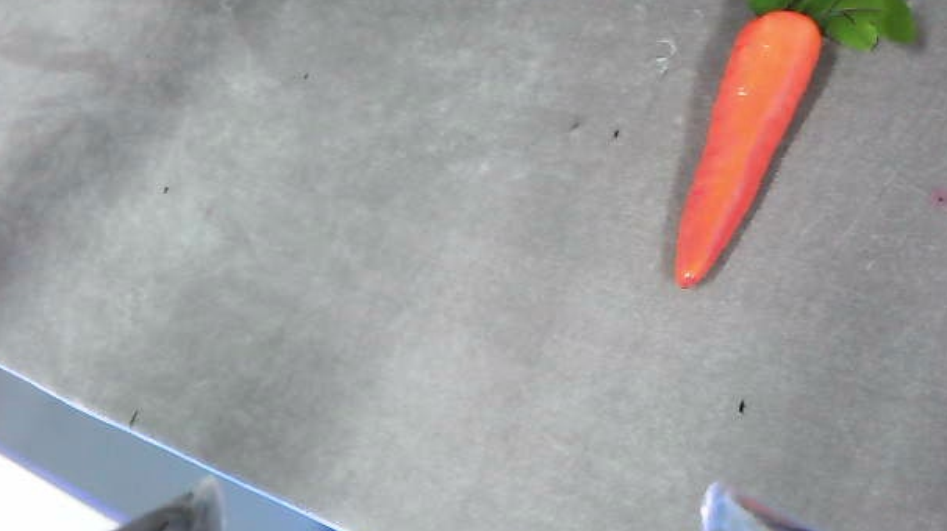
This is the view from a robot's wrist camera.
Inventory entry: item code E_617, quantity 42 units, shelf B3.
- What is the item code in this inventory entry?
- The item code is E_617.
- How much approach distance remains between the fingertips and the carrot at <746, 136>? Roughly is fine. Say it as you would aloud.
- Twenty-four centimetres
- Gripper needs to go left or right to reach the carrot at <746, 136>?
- Right
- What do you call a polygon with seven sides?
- A heptagon
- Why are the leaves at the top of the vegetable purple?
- The leaves aren't purple; they are green.
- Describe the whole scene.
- An orange carrot with green leaves lies toward the upper right of a mostly bare grey surface marked with a few small dark specks. The tips of what look like gripper fingers show at the bottom edge, and a bluish strip and a bright white area are visible in the lower left corner.
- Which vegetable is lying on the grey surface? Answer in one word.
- Carrot
